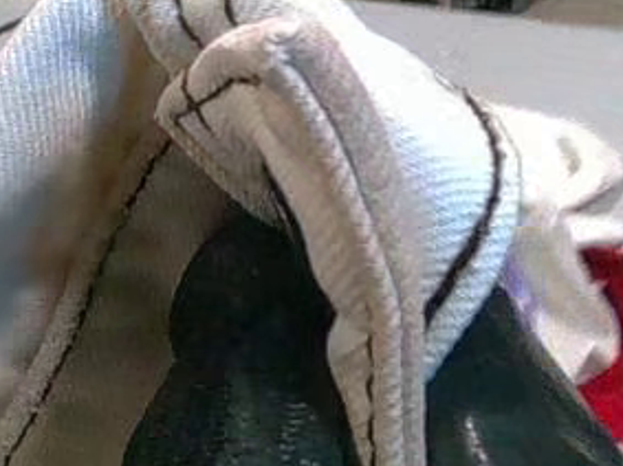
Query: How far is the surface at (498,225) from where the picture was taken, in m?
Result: 0.064 metres
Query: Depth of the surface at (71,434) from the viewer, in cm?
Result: 9.3 centimetres
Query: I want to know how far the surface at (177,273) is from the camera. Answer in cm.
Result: 9.1 centimetres
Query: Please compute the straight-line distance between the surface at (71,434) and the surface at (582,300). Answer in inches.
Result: 12.8 inches
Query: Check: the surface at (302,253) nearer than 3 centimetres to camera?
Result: Nope
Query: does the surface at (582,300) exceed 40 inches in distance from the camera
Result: Nope
